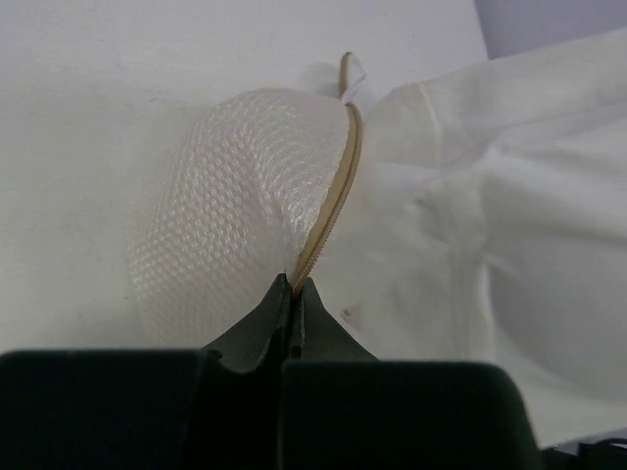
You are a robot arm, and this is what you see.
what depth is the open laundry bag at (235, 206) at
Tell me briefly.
Somewhere near 17.9cm.
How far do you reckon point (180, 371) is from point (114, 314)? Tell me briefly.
Around 22.3cm, point to point.
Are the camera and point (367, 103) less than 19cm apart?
No
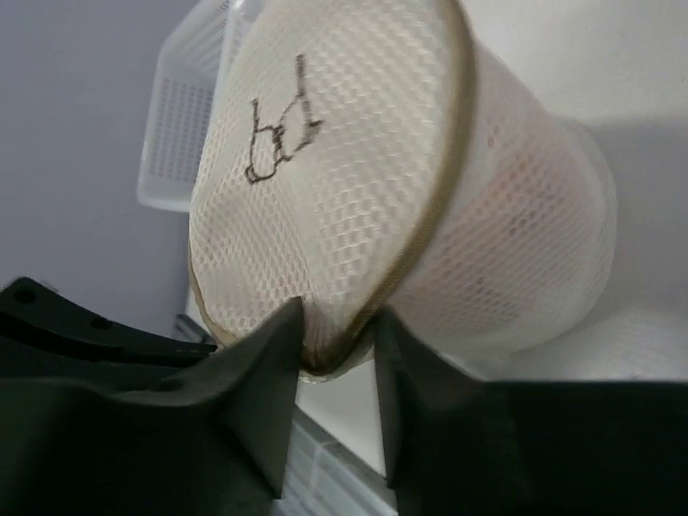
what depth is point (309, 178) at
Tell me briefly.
Somewhere near 14.1cm.
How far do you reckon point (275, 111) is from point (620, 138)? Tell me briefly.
Around 18.3cm, point to point.
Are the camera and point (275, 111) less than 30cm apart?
Yes
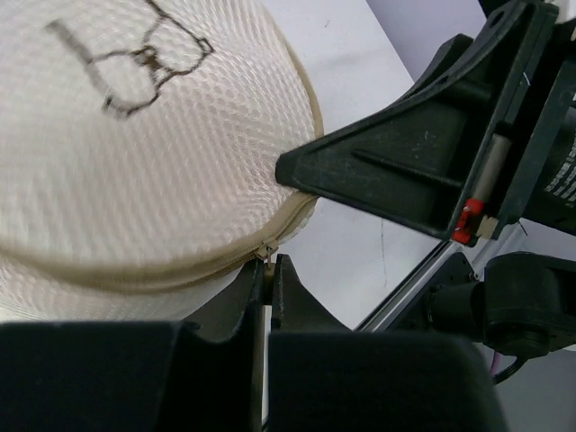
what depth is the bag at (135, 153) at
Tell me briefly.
Somewhere near 12.3cm.
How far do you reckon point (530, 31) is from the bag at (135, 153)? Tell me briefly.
Around 15.4cm, point to point.
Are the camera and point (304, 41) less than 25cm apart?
No
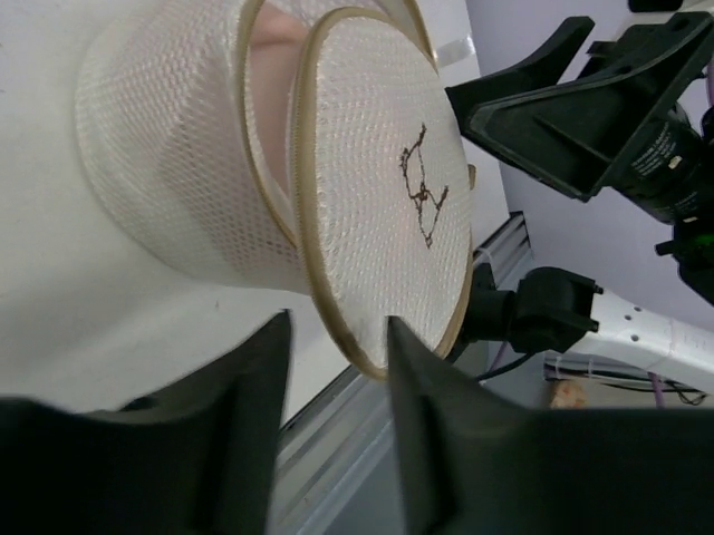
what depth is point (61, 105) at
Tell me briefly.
Somewhere near 23.1cm.
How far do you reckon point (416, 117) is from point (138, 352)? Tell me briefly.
Around 20.5cm, point to point.
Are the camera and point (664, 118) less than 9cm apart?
No
